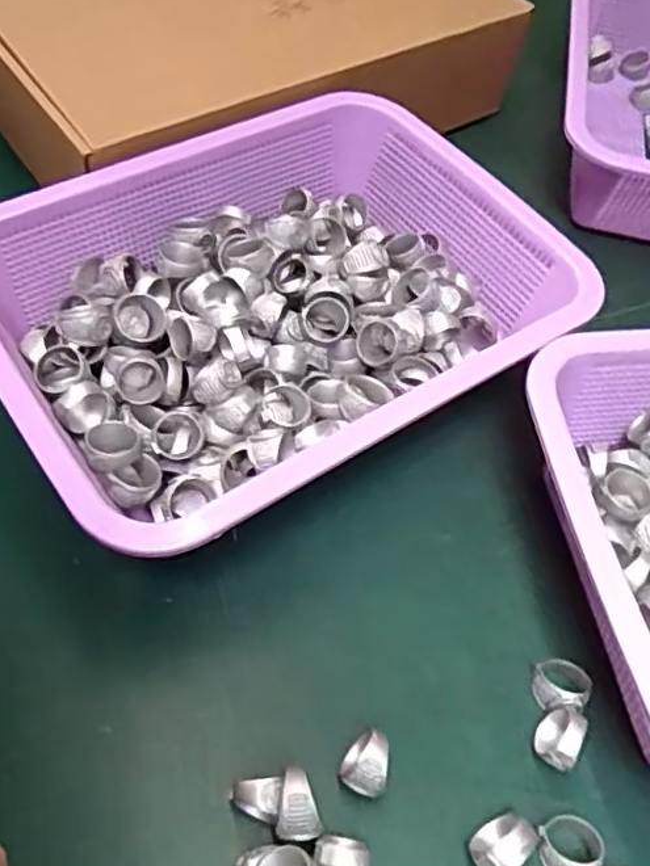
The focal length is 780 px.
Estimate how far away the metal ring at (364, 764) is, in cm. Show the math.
Edge pixels: (370, 729), (370, 799)
True size ≈ 3.0 cm
Size in the image = 799 − 729 = 70 px
Distance from the camera = focal length × true size / size in the image = 780 × 3.0 / 70 = 33.4 cm
